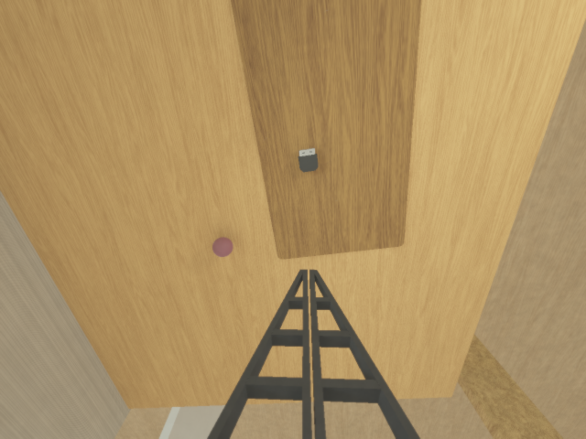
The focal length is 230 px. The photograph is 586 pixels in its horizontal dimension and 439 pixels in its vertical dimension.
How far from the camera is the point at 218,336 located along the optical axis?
22.91 inches

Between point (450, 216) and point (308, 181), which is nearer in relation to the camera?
point (308, 181)

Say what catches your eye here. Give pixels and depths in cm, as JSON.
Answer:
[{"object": "ball", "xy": [222, 247], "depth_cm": 43.6}, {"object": "plug", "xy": [308, 160], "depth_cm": 39.3}]

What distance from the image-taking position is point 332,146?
0.40 metres

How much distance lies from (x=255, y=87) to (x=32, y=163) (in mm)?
425

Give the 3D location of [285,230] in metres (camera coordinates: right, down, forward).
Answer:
(-0.016, 0.023, 0.461)

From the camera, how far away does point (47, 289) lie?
0.50 m

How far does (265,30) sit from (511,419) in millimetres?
2037

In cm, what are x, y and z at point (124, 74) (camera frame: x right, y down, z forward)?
(-26.2, -22.6, 35.6)

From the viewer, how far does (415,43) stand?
33.8 cm

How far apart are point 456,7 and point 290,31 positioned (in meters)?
0.24

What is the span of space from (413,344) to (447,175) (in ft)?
1.46

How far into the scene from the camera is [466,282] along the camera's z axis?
0.51m

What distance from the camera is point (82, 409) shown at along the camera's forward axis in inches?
22.19

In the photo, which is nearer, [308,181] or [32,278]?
[308,181]

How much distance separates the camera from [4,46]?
34.1 centimetres

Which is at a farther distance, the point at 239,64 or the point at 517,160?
the point at 517,160

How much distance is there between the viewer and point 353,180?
42.0cm
